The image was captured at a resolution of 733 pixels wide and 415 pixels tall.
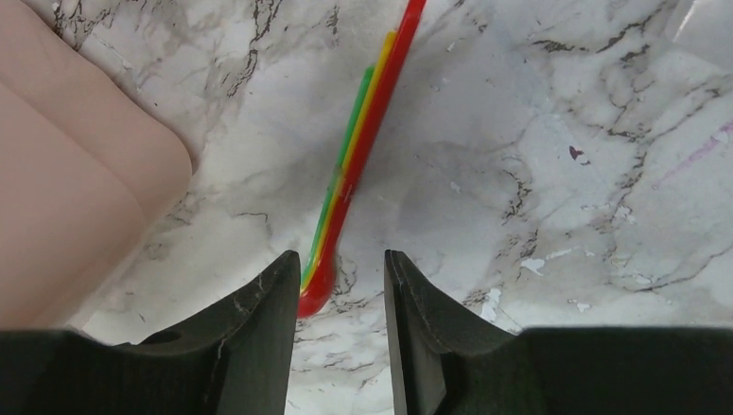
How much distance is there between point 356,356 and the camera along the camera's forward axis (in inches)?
8.24

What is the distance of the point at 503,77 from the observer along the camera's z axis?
0.121 meters

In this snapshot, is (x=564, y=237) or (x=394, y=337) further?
(x=564, y=237)

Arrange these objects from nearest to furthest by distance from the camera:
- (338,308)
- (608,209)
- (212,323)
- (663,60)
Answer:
1. (212,323)
2. (663,60)
3. (608,209)
4. (338,308)

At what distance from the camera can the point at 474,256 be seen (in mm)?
158

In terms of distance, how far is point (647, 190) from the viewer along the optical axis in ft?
0.422

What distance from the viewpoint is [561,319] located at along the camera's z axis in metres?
0.164

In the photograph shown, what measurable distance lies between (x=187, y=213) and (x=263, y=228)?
1.46 inches

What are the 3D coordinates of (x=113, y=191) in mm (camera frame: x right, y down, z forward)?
(-75, -5, 119)

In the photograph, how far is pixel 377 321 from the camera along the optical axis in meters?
0.191

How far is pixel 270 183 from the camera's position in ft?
0.536

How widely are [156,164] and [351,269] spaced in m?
0.086

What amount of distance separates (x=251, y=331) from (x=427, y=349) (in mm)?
35

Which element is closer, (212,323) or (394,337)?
(212,323)

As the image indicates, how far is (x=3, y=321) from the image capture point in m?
0.086

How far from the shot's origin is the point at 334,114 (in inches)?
5.54

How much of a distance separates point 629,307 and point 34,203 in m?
0.193

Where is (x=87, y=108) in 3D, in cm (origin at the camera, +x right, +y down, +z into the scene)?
(-9.1, -3.2, 13.2)

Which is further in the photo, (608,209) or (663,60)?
(608,209)

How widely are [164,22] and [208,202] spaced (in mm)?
73

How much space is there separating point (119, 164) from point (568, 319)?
0.172m

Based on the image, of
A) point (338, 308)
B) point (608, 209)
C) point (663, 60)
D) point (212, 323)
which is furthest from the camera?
point (338, 308)

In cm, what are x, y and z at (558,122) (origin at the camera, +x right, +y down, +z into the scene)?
(5.8, -2.6, 12.4)
